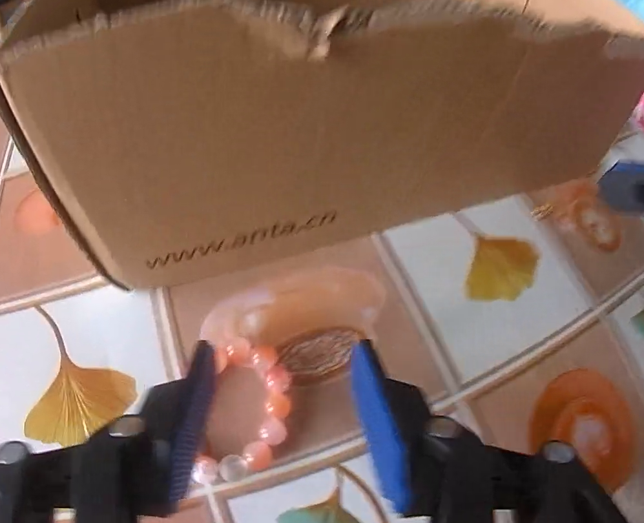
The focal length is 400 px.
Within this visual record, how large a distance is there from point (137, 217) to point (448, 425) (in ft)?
0.353

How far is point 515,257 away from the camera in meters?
0.180

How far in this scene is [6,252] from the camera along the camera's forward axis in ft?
0.522

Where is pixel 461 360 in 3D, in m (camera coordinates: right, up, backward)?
(0.057, -0.040, -0.150)

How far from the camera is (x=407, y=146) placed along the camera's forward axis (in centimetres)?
13.5

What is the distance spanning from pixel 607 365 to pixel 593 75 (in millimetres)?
133

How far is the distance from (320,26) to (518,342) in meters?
0.144

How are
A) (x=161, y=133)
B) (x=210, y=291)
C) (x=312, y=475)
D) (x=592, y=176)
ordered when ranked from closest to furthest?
(x=161, y=133), (x=312, y=475), (x=210, y=291), (x=592, y=176)

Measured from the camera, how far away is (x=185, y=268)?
0.494ft

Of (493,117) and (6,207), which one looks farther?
(6,207)

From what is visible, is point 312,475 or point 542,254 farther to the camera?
point 542,254

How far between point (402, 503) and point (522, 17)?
13.6cm

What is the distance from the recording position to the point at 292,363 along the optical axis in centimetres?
14.6

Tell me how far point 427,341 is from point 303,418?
0.058m

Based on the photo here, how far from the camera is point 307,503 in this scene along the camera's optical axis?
0.118 m

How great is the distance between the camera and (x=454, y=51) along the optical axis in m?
0.103

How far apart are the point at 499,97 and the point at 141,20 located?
0.398ft

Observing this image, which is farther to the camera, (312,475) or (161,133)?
(312,475)

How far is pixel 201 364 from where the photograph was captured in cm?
10.2

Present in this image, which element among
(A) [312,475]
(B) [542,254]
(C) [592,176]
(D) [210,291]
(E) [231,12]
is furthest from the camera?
(C) [592,176]

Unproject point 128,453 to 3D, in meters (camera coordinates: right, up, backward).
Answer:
(-0.038, -0.040, -0.067)

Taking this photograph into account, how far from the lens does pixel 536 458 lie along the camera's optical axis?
0.226 ft

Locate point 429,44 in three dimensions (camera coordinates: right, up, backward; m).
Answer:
(0.032, 0.061, -0.098)
